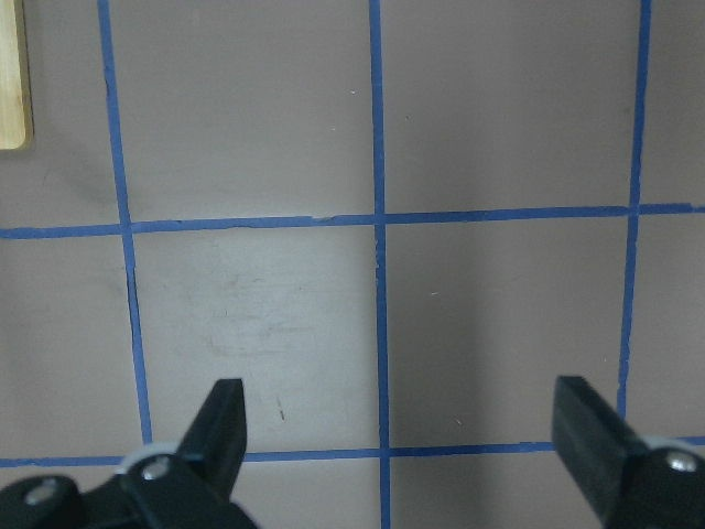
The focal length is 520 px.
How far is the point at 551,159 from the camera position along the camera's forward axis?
0.477 m

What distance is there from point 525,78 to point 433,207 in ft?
0.465

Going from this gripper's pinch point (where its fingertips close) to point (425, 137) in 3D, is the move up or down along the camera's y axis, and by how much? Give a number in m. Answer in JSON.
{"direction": "up", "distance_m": 0.154}

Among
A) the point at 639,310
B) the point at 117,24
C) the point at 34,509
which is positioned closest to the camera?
the point at 34,509

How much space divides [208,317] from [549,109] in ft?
1.229

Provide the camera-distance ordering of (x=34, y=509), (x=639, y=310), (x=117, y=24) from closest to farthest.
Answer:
(x=34, y=509), (x=117, y=24), (x=639, y=310)

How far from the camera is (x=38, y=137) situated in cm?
47.0

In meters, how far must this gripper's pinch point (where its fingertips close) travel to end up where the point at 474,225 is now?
0.349

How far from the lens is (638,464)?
4.13 inches

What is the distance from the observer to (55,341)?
0.503 metres

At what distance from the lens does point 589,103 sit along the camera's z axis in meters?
0.469

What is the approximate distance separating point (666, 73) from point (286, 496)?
549 mm

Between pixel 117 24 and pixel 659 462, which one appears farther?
pixel 117 24

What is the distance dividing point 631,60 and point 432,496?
1.520 feet

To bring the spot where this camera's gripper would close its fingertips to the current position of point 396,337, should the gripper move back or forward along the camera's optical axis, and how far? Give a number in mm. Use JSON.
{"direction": "forward", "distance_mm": 346}

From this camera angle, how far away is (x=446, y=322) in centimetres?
50.3

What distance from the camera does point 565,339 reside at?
1.662 feet

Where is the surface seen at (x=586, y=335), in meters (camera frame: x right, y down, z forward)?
(0.221, 0.072, 0.506)

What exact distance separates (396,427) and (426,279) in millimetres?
155

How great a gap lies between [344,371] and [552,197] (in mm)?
260

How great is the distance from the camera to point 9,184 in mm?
477

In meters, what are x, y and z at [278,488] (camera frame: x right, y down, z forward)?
(-0.086, 0.233, 0.531)

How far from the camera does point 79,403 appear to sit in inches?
20.24

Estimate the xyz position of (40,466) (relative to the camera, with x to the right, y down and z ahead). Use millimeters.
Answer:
(-329, 209, 525)

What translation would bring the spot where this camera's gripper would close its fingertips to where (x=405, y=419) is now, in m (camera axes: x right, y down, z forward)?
(0.033, 0.119, 0.360)

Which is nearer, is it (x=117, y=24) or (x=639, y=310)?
(x=117, y=24)

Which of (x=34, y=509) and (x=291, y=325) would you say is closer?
(x=34, y=509)
